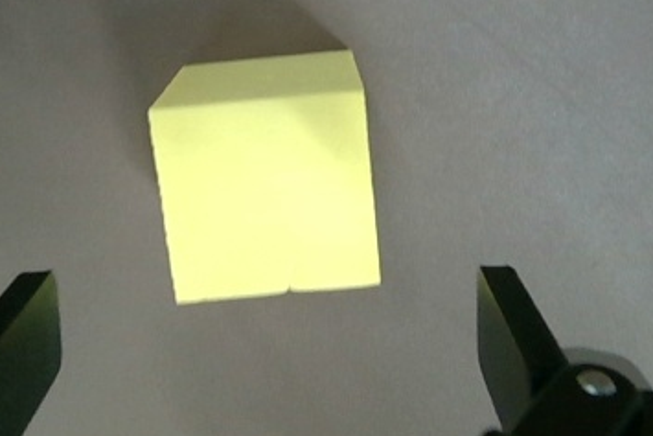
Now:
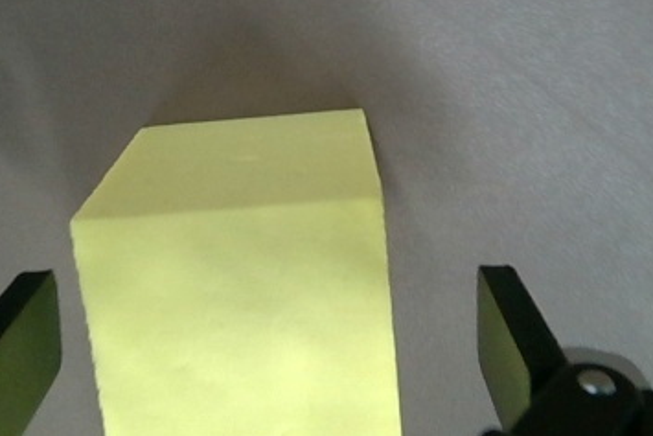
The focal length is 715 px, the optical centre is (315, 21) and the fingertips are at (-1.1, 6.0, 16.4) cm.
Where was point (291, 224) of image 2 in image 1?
[300, 111]
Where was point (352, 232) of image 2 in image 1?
[341, 115]
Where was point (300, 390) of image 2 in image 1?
[308, 233]
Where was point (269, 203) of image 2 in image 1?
[284, 96]
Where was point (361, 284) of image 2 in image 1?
[349, 153]
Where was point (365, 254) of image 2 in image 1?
[351, 132]
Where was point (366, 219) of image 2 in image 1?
[352, 105]
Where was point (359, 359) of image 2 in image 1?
[349, 211]
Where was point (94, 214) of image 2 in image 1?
[164, 105]
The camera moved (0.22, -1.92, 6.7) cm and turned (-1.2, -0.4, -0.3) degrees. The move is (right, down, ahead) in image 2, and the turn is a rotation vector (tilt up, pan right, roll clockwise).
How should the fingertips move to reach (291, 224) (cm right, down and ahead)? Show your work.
Match in image 1: (300, 111)
Lens distortion: small
With the camera's turn undone = (300, 111) rotated by (1.2, 0.4, 0.3) degrees = (305, 96)
Parallax in y = 96 - 224 = -128 px
Pixels from centre = 96 - 21 = 75 px
Depth = (focal length * move down - pixels from centre * move ahead) / parallax = (715 * (-1.92) - 75 * 6.7) / (-128) = (-1372.8 - 502.5) / (-128) = -1875.3 / (-128) = 14.7 cm
Right of the camera = (x - centre x) * depth / focal length = (291 - 315) * 14.7 / 715 = -0.5 cm
Down from the camera = (y - centre y) * depth / focal length = (224 - 21) * 14.7 / 715 = 4.2 cm
Offset = (right, down, depth) - fingertips = (-0.5, 4.2, 14.7) - (-1.1, 6.0, 16.4) = (0.6, -1.8, -1.7) cm
Is that point where the fingertips would close? no
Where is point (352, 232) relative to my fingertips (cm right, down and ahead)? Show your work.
Match in image 1: (341, 115)
Lens distortion: small
With the camera's turn undone = (341, 115) rotated by (1.2, 0.4, 0.3) degrees = (345, 100)
Parallax in y = 100 - 232 = -132 px
Pixels from centre = 100 - 21 = 79 px
Depth = (focal length * move down - pixels from centre * move ahead) / parallax = (715 * (-1.92) - 79 * 6.7) / (-132) = (-1372.8 - 529.3) / (-132) = -1902.1 / (-132) = 14.4 cm
Right of the camera = (x - centre x) * depth / focal length = (352 - 315) * 14.4 / 715 = 0.7 cm
Down from the camera = (y - centre y) * depth / focal length = (232 - 21) * 14.4 / 715 = 4.2 cm
Offset = (right, down, depth) - fingertips = (0.7, 4.2, 14.4) - (-1.1, 6.0, 16.4) = (1.8, -1.8, -2.0) cm
Is that point where the fingertips would close? no
